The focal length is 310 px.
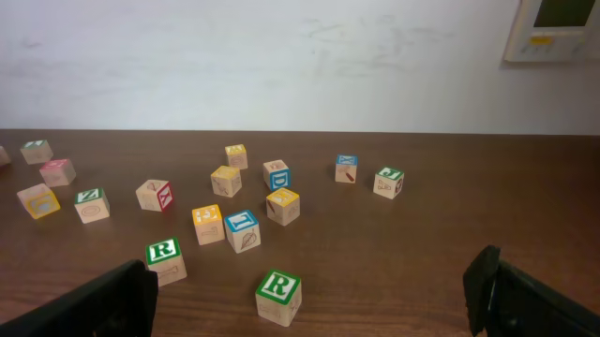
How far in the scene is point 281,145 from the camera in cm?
57.6

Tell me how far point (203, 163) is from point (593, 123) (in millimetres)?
745

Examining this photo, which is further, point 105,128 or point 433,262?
point 105,128

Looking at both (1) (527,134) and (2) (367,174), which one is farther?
(1) (527,134)

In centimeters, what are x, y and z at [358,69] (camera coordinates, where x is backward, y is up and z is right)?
(-56.5, 18.2, 11.4)

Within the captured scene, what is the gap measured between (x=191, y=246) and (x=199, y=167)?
19.1 cm

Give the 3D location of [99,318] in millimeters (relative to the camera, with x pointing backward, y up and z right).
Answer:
(-69, -35, -45)

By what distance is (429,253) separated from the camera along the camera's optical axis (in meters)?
0.331

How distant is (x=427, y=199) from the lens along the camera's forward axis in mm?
418

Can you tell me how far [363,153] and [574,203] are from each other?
0.983 ft

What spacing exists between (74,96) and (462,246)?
0.742 metres

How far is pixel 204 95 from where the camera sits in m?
0.606

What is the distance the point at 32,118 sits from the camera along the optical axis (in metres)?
0.652

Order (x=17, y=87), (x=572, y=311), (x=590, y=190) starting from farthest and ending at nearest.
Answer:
(x=17, y=87) > (x=590, y=190) > (x=572, y=311)

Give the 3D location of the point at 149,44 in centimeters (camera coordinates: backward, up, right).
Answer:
(-56.2, 22.9, -27.5)

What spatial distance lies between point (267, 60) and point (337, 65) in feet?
0.429

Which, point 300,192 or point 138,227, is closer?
point 138,227

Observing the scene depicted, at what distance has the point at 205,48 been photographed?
1.836ft

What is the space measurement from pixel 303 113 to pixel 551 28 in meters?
0.445

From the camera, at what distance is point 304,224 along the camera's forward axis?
0.376m

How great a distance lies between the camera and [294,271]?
313mm

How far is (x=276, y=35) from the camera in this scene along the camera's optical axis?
0.542 meters

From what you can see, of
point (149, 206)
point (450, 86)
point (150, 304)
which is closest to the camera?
point (150, 304)
